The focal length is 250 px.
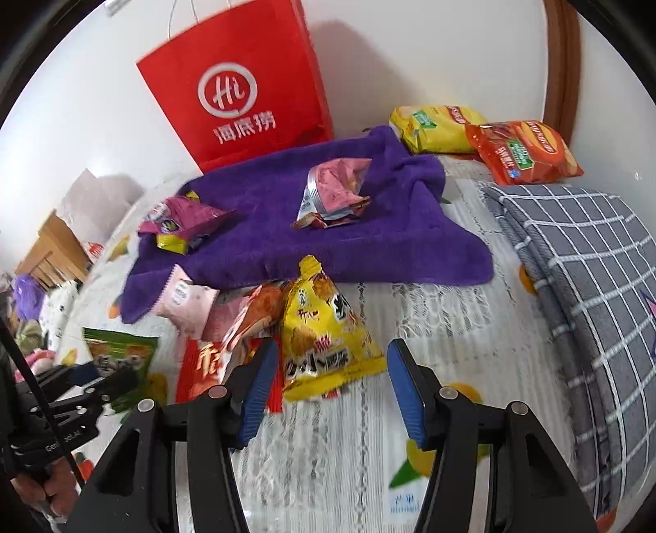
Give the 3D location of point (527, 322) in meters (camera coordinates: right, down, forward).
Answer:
(0.149, 0.033, 0.149)

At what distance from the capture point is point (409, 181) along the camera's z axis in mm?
225

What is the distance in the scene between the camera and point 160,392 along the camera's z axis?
0.170 m

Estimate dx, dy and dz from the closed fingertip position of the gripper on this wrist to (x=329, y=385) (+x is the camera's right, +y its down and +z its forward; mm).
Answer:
(-3, 27, 14)

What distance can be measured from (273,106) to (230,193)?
13.8 cm

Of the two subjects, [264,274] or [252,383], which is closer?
[252,383]

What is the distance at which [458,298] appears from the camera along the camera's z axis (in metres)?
0.176

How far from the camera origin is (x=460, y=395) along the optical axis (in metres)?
0.072

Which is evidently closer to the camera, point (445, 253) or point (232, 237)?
point (445, 253)

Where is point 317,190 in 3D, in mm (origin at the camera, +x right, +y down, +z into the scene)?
(-15, -81, 219)

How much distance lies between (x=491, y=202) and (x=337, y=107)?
1.042 ft

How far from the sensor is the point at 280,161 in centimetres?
32.2

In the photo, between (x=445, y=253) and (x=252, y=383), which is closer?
(x=252, y=383)

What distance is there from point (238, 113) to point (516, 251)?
14.57 inches

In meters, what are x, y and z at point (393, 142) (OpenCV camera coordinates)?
(0.076, -0.173, 0.279)

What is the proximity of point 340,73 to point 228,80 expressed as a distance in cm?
19.8

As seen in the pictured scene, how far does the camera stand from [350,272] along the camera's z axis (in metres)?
0.195

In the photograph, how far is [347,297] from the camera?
194 mm

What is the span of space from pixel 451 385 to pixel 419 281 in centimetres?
8.3

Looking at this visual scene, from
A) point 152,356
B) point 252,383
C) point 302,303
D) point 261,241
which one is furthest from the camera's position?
point 261,241

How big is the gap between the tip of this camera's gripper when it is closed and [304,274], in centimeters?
4.2

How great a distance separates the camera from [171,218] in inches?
9.39

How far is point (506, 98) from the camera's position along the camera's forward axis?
30.5 cm

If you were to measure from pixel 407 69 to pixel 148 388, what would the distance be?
0.566m

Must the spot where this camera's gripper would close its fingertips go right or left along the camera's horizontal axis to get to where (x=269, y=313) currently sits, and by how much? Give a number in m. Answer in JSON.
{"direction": "left", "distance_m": 0.043}

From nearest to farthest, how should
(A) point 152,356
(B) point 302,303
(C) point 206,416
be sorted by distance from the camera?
(C) point 206,416
(B) point 302,303
(A) point 152,356

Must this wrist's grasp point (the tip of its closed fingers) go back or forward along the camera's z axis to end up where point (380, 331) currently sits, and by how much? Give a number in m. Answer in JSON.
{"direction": "forward", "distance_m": 0.045}
